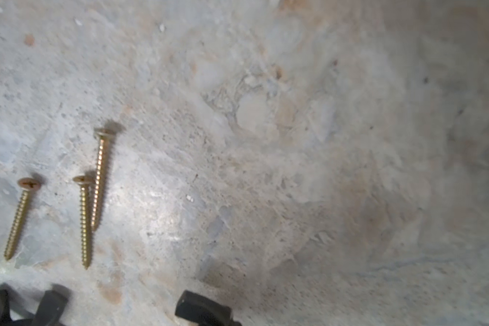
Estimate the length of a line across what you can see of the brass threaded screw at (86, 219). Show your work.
Real size ≈ 3.4 cm
Edges: (82, 175), (91, 256)
Size in the image = √((91 − 82)² + (256 − 175)²) = 81 px
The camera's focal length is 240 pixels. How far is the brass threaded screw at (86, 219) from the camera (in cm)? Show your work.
Depth = focal length × real size / size in the image = 240 × 3.4 / 81 = 10.1 cm
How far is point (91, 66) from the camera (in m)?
0.085
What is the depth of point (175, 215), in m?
0.098
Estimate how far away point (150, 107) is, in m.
0.087
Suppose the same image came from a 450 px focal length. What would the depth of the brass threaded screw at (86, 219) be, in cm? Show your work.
Depth = focal length × real size / size in the image = 450 × 3.4 / 81 = 18.9 cm
